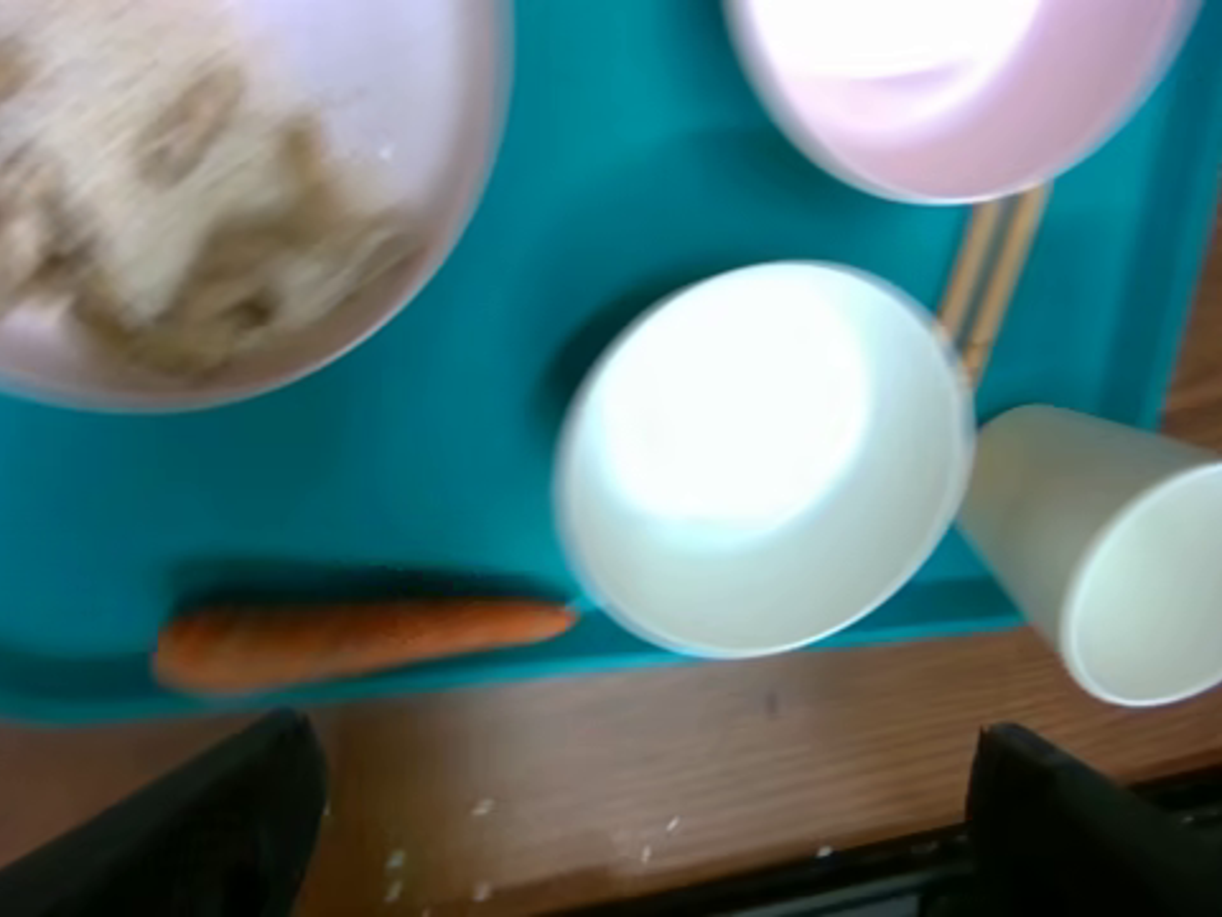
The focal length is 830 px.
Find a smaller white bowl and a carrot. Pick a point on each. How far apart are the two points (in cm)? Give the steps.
Smaller white bowl: pixel (767, 447), depth ≈ 27.6 cm
Carrot: pixel (235, 648), depth ≈ 24.5 cm
Difference across the image ≈ 17.4 cm
Depth difference = 27.6 − 24.5 = 3.1 cm
Total distance = √(difference across the image² + depth difference²) = √(17.4² + 3.1²) = 17.7 cm
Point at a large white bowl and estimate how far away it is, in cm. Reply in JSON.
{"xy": [400, 64], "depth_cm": 21.4}
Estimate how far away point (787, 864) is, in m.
0.366
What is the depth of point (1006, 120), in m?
0.233
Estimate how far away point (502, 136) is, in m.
0.230
